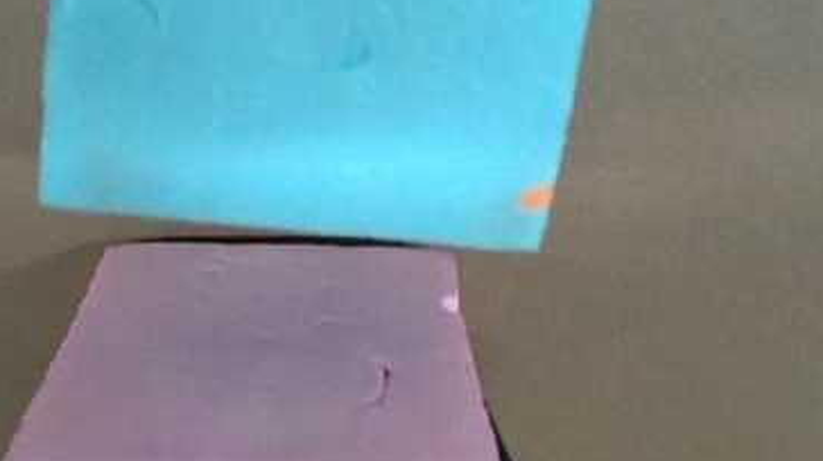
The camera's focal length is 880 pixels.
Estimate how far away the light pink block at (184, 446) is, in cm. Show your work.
Physical size ≈ 6.3 cm
Opposite edges: (10, 446), (498, 446)
Apparent size = 498 - 10 = 488 px
Distance from the camera = focal length · physical size / apparent size = 880 · 6.3 / 488 = 11.4 cm
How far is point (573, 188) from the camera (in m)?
0.16
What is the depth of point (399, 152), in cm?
10.3
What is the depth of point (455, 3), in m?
0.10
